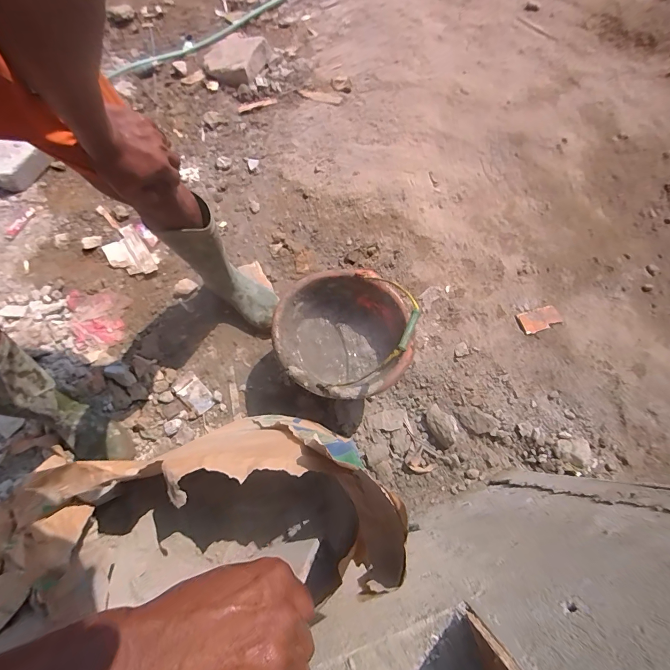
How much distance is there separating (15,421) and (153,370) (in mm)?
325

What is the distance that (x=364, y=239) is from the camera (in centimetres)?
100.3

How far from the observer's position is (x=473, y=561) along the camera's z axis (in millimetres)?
433

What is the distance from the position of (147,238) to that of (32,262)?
0.319 meters

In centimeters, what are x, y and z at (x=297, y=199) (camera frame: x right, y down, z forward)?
(-11.7, -41.7, 109.1)

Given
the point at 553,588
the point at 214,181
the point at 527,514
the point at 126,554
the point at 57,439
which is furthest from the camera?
the point at 214,181

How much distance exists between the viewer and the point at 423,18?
4.454 feet

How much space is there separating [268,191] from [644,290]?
3.508 ft

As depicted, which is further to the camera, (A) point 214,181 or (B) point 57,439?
(A) point 214,181

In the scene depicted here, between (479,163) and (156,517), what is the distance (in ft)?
4.065

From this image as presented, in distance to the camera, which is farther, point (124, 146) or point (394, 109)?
point (394, 109)

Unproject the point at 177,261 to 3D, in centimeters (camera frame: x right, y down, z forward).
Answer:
(-45.7, -21.3, 102.4)

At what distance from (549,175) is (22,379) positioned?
1.406 meters

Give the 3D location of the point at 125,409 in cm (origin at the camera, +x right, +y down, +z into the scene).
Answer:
(-51.7, 18.4, 87.2)

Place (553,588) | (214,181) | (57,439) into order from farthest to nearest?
(214,181) > (57,439) > (553,588)

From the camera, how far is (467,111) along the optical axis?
116.0 centimetres

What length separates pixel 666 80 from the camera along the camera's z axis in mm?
1168

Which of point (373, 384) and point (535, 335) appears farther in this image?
point (535, 335)

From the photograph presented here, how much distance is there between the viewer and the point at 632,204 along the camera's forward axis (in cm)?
101.6

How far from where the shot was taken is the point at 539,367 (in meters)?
0.846

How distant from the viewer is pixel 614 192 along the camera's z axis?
1.015m

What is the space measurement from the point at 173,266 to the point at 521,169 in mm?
1093

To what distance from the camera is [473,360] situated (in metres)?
0.868
